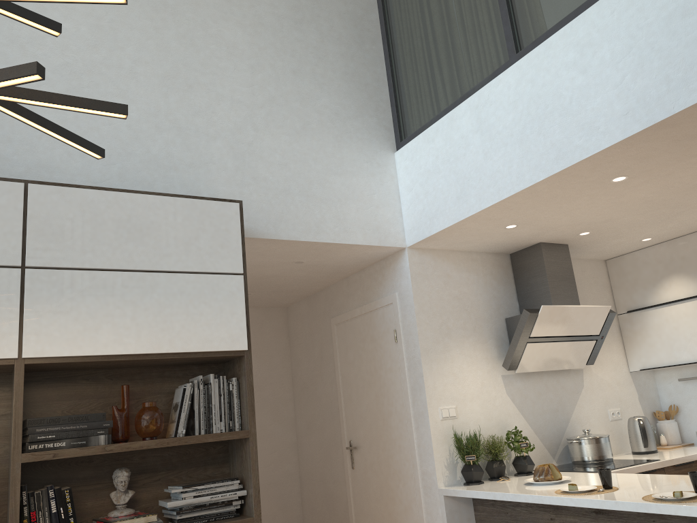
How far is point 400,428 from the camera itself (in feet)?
13.4

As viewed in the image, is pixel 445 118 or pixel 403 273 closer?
pixel 445 118

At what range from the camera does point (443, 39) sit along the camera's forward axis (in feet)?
12.9

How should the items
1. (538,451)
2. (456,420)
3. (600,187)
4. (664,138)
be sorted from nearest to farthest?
(664,138) → (600,187) → (456,420) → (538,451)

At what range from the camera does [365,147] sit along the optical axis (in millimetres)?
4171

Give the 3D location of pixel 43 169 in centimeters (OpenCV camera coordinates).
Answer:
(-155, -47, 307)

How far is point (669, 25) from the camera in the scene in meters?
2.54

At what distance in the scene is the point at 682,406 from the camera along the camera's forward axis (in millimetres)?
4853

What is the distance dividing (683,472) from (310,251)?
2879mm

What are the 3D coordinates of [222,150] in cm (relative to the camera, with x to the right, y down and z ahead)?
(-75, -66, 361)

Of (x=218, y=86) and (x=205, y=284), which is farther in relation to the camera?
(x=218, y=86)

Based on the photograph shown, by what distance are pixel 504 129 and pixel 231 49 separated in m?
1.79

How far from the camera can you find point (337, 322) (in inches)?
192

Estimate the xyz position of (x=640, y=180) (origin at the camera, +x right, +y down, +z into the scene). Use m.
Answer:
(1.58, -0.44, 3.26)

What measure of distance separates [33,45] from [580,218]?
131 inches

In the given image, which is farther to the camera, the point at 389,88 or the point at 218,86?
the point at 389,88

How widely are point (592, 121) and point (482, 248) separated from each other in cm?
160

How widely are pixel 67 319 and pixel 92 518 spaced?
93 cm

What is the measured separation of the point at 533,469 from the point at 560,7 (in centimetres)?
278

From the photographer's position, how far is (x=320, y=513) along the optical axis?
502cm

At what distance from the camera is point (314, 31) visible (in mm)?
4221

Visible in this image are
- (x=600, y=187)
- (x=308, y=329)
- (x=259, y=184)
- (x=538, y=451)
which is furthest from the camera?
(x=308, y=329)

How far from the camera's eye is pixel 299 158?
3.87 metres
